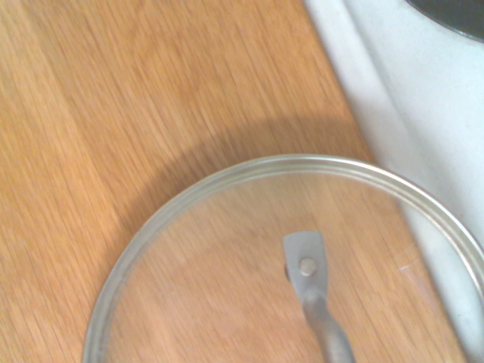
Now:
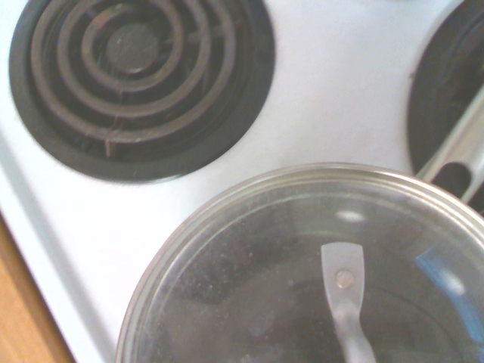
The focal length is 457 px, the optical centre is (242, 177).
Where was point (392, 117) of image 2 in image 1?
out of view
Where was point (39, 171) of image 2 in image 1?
[387, 12]
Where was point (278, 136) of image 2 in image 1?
out of view
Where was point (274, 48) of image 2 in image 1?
out of view
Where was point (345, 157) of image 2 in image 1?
out of view
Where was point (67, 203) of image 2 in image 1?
[427, 66]
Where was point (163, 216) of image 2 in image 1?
out of view
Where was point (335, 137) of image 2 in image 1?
out of view
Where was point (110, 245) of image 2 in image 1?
out of view
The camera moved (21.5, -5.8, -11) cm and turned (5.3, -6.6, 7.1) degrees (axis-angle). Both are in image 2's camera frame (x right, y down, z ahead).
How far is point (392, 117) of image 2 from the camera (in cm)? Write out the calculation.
In image 1: out of view, so can't triangulate
Depth ≈ 30.8 cm
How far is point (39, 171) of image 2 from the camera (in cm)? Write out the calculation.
In image 1: (387, 12)
Lens distortion: small
Without the rotation = (387, 12) rotated by (-5.3, 6.6, -7.1) degrees = (422, 33)
Disparity in x = 422 − 39 = 383 px
Pixels from centre = 422 − 242 = 180 px
Depth = (focal length × move right − pixels from centre × move ahead) ÷ disparity = (457 × 21.5 − 180 × (-11)) ÷ 383 = (9825.5 − (-1980)) ÷ 383 = 11805.5 ÷ 383 = 30.8 cm
